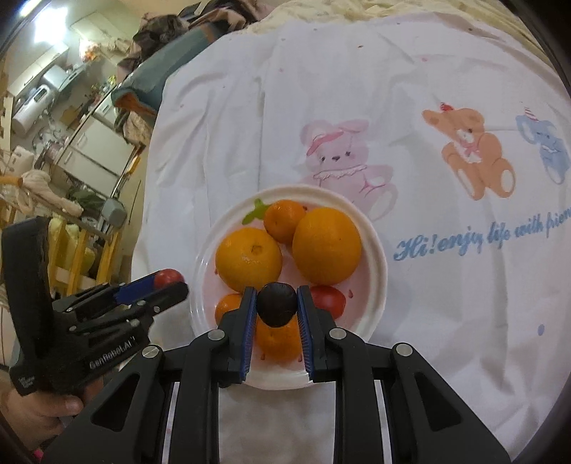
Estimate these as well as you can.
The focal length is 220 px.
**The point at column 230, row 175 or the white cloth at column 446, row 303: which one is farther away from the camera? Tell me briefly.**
the point at column 230, row 175

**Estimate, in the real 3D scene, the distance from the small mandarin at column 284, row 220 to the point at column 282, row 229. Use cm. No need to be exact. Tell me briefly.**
1 centimetre

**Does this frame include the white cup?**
No.

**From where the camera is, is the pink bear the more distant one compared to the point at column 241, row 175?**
No.

